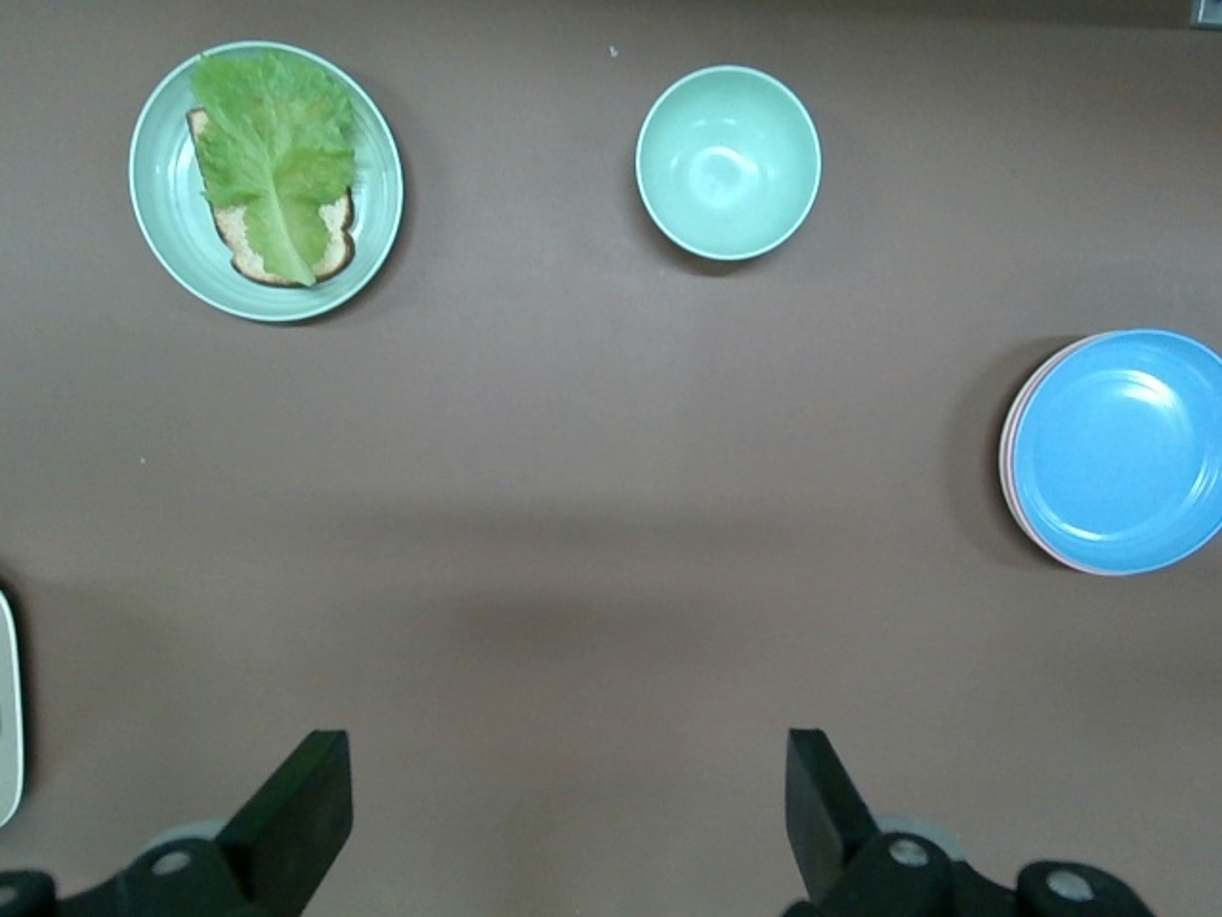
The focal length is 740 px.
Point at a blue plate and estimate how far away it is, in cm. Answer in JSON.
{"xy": [1125, 449], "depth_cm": 61.6}
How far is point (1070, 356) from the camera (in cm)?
58.7
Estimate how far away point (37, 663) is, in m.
0.615
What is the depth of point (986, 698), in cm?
65.2
